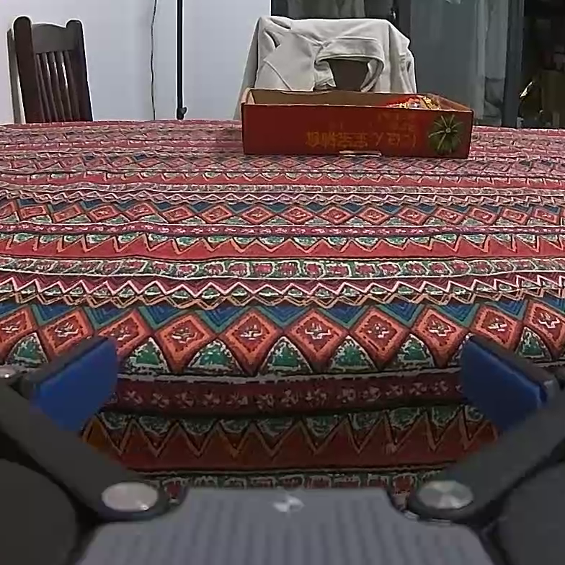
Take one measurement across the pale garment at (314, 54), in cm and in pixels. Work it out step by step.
Physical size ≈ 50.5 cm
Endpoints: (248, 54), (411, 54)
Size in pixels = 411 - 248 = 163 px
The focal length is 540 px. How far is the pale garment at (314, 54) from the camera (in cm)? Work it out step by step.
Distance = focal length · physical size / size in pixels = 540 · 50.5 / 163 = 167.3 cm
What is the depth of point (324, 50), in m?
1.595
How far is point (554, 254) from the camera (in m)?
0.400
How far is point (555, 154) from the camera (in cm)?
80.1
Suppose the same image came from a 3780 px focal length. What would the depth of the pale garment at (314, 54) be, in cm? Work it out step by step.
Distance = focal length · physical size / size in pixels = 3780 · 50.5 / 163 = 1171.1 cm
